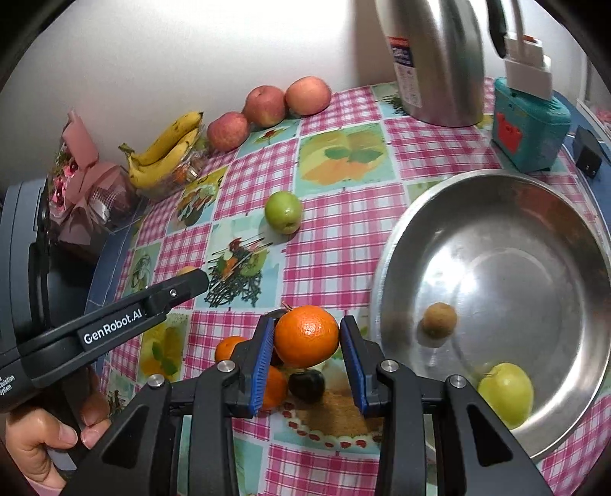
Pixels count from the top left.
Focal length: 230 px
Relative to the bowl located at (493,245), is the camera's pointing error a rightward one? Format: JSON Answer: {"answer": "no"}
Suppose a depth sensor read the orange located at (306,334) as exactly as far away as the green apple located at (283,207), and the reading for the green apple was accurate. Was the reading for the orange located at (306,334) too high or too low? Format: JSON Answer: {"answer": "too high"}
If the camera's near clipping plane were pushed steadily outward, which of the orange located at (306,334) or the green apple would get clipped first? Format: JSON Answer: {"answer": "the orange"}
